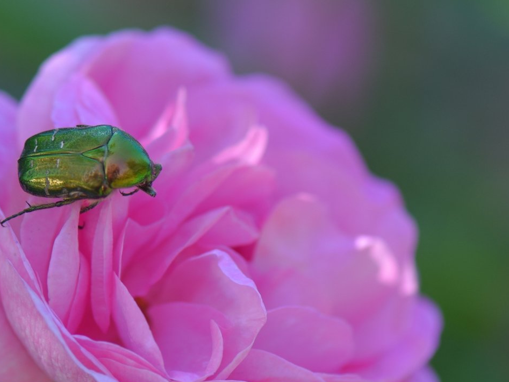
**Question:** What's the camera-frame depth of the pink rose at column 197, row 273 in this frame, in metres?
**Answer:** roughly 0.128m

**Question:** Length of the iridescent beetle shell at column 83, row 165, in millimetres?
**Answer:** roughly 17mm

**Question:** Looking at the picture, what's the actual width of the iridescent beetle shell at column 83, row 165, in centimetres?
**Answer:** roughly 1.0cm

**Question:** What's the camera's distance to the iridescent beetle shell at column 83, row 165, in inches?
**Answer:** roughly 5.0in

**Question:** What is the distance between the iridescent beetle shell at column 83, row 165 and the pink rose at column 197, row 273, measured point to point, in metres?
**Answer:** roughly 0.019m

